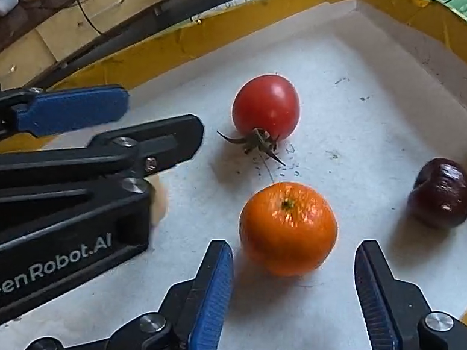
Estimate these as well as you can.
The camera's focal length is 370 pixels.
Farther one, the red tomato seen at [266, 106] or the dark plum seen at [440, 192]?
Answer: the red tomato
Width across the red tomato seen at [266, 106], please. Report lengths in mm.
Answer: 31 millimeters
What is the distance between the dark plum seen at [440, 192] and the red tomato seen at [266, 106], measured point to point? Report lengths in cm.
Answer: 8.3 centimeters
